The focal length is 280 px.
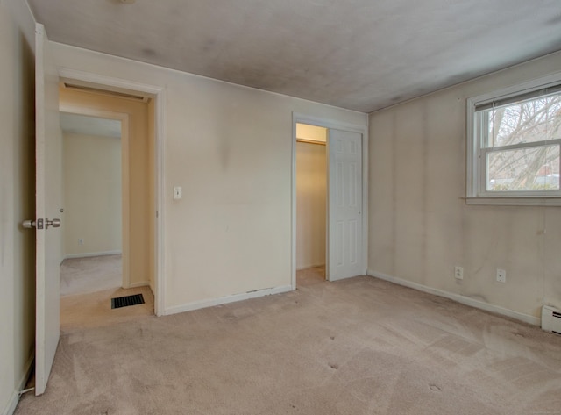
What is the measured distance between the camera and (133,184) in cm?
344

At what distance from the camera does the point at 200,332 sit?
2.29 meters

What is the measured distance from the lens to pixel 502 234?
8.70 ft

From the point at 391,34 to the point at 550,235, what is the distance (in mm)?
2137

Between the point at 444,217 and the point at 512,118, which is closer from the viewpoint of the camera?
the point at 512,118

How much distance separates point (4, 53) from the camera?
1.35m

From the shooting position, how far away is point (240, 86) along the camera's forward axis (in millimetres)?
2949

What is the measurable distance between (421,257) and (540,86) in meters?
1.98

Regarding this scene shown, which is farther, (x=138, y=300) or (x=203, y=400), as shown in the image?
(x=138, y=300)

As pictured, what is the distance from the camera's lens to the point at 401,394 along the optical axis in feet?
5.11

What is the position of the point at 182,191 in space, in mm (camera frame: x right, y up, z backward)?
(-942, 152, -2680)

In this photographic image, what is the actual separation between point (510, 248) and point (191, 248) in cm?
303

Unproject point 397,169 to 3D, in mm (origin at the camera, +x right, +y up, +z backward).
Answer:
(1519, 489, -3609)

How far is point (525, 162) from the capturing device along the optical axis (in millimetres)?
2527

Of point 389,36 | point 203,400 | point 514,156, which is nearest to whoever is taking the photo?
point 203,400

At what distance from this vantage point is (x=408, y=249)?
3490mm

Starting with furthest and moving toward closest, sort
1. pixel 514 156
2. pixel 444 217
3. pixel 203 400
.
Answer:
pixel 444 217 → pixel 514 156 → pixel 203 400

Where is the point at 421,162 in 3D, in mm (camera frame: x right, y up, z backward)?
(1679, 533, -3318)

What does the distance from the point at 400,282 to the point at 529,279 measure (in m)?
1.34

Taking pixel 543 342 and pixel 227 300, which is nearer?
pixel 543 342

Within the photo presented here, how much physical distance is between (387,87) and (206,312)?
2991mm

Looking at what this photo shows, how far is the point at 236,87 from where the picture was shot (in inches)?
115

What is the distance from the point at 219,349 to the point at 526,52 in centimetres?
338
